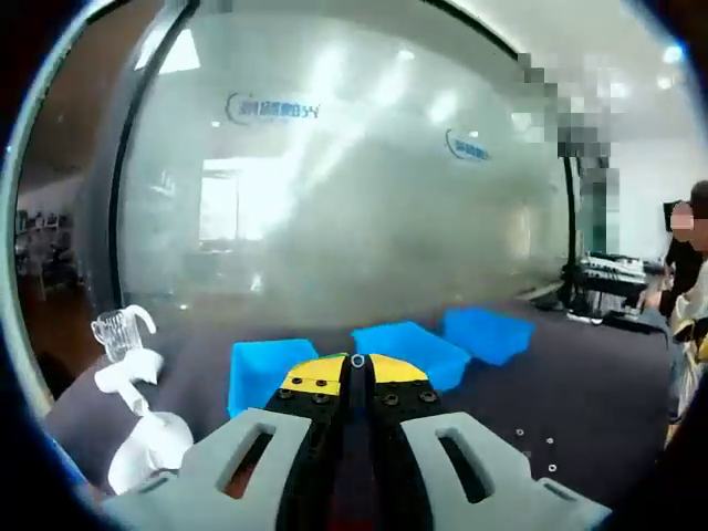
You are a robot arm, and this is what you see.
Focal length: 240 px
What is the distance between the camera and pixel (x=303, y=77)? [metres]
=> 0.469 metres.
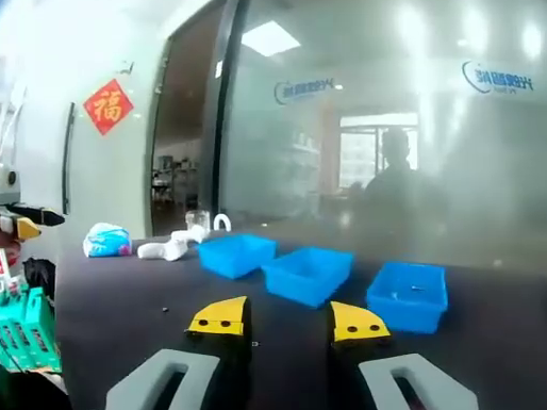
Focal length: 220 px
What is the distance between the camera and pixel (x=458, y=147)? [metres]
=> 0.418 metres.
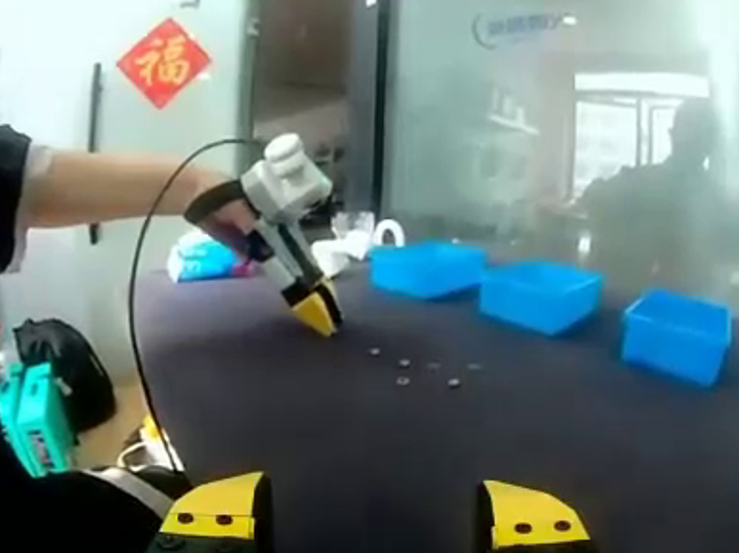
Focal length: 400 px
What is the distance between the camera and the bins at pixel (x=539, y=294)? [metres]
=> 0.423 metres.
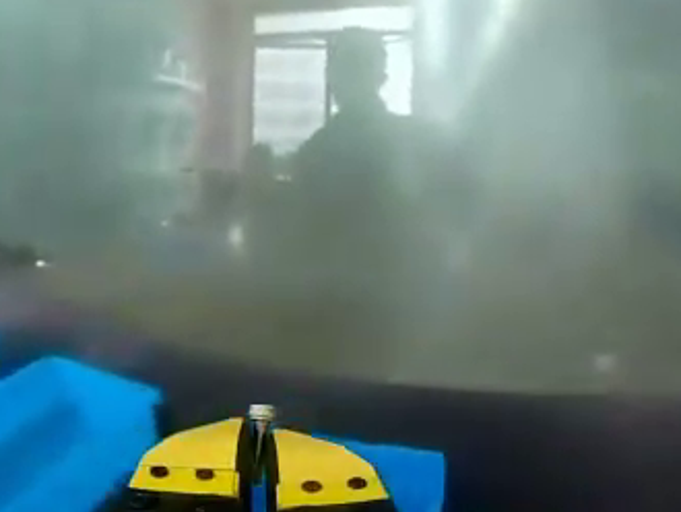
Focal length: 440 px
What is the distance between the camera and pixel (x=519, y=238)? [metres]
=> 0.381 metres.
